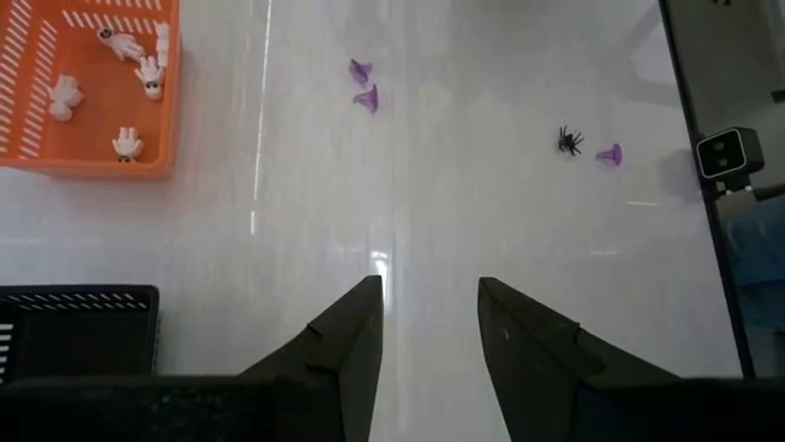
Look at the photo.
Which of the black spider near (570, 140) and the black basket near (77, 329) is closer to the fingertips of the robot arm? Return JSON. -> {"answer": "black basket"}
